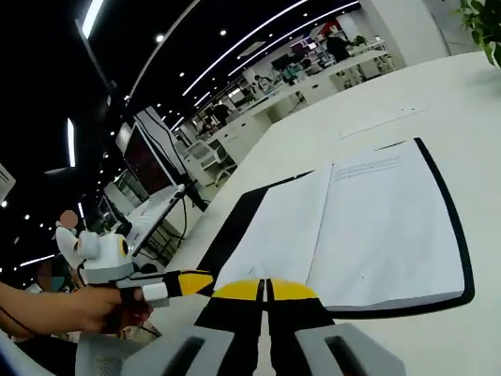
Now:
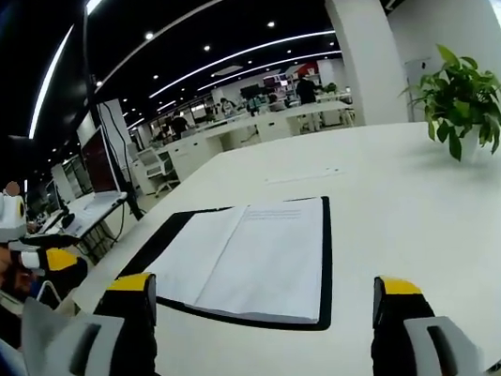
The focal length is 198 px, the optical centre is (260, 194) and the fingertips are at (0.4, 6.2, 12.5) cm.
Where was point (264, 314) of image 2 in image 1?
[403, 300]
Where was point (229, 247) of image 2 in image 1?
[327, 216]
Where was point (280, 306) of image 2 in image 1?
[421, 282]
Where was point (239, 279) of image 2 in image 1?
[355, 257]
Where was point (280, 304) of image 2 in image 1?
[422, 279]
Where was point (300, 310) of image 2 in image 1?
[446, 284]
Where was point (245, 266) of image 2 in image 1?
[358, 237]
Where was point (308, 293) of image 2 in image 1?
[448, 257]
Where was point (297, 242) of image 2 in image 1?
[410, 194]
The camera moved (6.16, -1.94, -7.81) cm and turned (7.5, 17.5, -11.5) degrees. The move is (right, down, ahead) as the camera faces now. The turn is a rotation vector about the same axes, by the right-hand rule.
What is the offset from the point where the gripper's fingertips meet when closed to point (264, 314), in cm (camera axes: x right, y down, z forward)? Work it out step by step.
In image 1: (403, 300)
Lens distortion: too large to triangulate
Estimated depth ≈ 22.3 cm
Right of the camera ≈ 0.4 cm
Down from the camera ≈ 15.5 cm
From the fingertips = (right, down, depth) − fingertips = (0.4, 15.5, 22.3) − (0.4, 6.2, 12.5) = (0.0, 9.3, 9.8) cm
Would closing now pinch that exact spot? no
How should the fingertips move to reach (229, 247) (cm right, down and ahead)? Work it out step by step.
In image 1: (327, 216)
Lens distortion: too large to triangulate
Estimated depth ≈ 37.7 cm
Right of the camera ≈ -6.2 cm
Down from the camera ≈ 10.3 cm
From the fingertips = (right, down, depth) − fingertips = (-6.2, 10.3, 37.7) − (0.4, 6.2, 12.5) = (-6.6, 4.1, 25.2) cm
Would closing now pinch that exact spot? no
